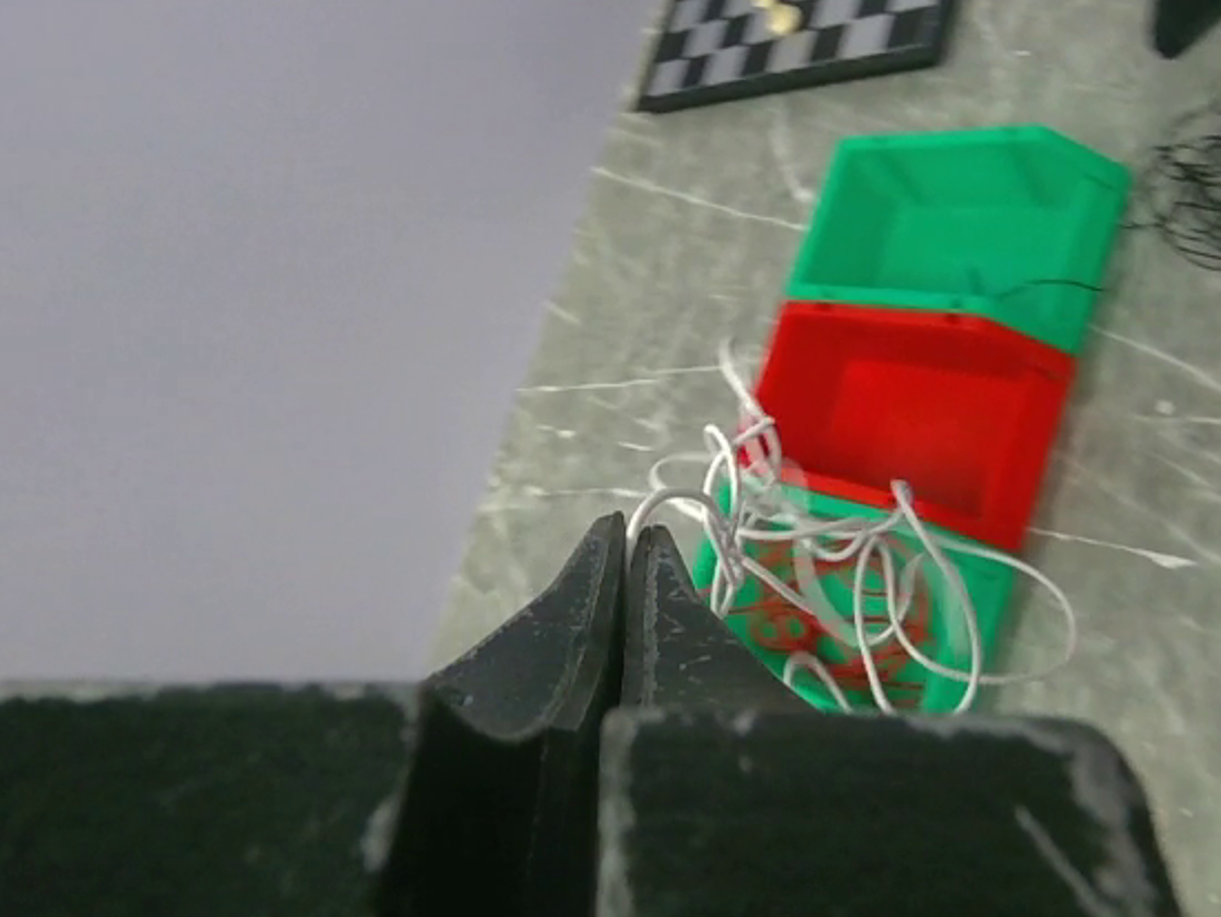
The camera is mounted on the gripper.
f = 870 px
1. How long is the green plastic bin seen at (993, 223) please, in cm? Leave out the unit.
18.6
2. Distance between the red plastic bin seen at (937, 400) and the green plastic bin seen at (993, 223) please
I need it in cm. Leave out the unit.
13.0
